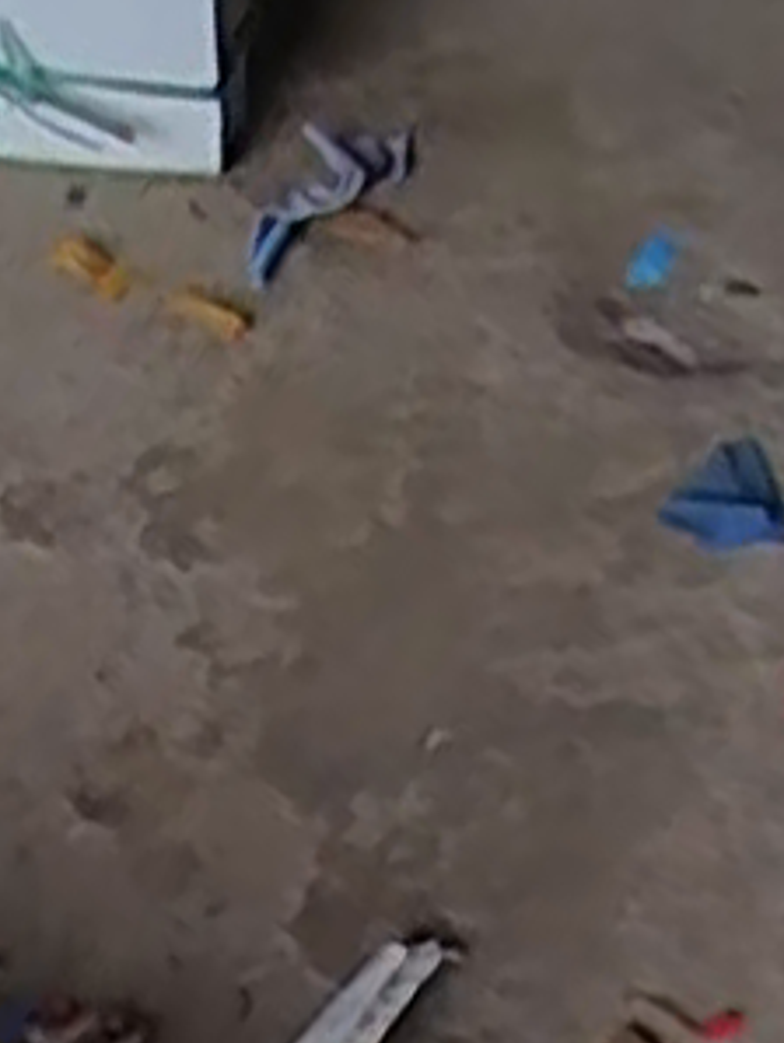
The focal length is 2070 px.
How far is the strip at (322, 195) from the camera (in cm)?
87.8
